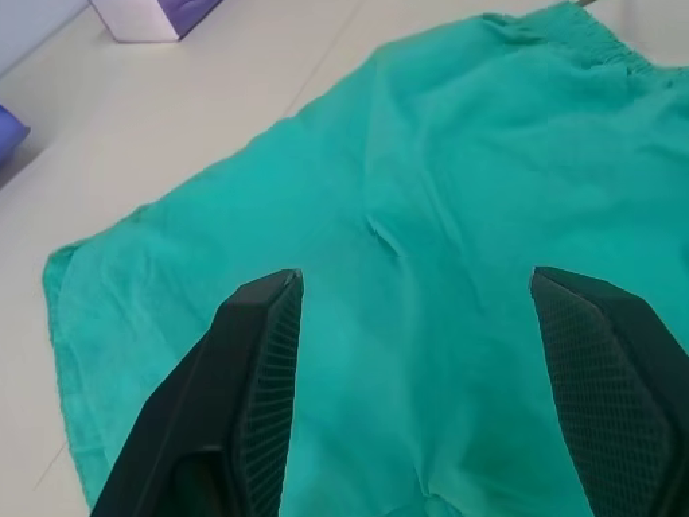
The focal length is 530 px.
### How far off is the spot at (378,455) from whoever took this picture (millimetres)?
around 183mm

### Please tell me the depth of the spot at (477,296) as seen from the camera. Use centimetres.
around 20.8cm

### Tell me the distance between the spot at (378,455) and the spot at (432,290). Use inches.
around 2.6in

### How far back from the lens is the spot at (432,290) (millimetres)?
around 214mm

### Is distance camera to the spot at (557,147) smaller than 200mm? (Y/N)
N

